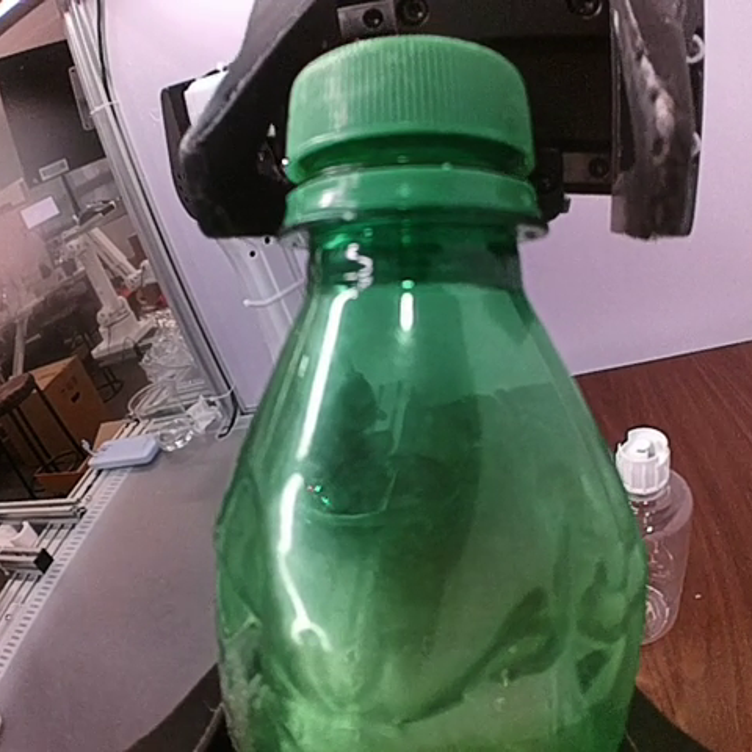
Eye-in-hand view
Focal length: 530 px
The white cap near (643,455) is fixed in place; which horizontal direction should the green bottle near (431,552) be shifted to reach it? right
Look at the green cap near (406,124): is the white cap near (643,455) to its left or its right in the photo? right
Image question: is the green bottle near (431,552) up or down from the green cap near (406,124)? down
